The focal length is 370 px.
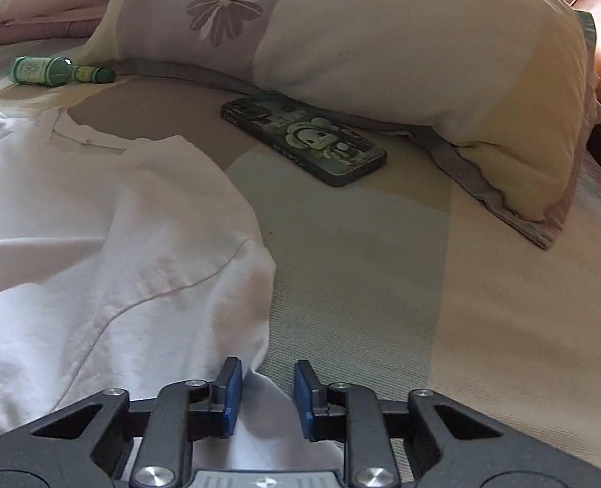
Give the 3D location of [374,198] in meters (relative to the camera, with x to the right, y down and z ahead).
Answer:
(0.057, -0.036, 0.285)

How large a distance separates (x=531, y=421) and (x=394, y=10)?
0.339 m

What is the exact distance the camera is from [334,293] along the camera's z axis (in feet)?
0.669

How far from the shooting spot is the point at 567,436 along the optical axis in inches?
5.66

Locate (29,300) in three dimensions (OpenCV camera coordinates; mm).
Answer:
(-142, 27, 158)

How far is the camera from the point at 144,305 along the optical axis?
0.157 meters

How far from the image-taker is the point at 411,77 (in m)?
0.304

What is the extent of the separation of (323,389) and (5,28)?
4.516ft

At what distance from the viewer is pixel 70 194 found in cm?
23.7

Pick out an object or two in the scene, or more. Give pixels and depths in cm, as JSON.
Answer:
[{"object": "small green bottle", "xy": [53, 70], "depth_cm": 43.6}, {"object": "cartoon case", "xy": [304, 138], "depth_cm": 32.5}]

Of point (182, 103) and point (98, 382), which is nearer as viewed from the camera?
point (98, 382)

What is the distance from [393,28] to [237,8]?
0.549 feet

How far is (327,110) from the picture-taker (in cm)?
37.2

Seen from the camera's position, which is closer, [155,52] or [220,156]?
[220,156]

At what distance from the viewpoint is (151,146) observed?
293 millimetres

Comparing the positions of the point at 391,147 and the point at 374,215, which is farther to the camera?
the point at 391,147

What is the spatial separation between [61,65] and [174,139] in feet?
1.133

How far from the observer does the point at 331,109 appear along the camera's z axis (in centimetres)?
36.8
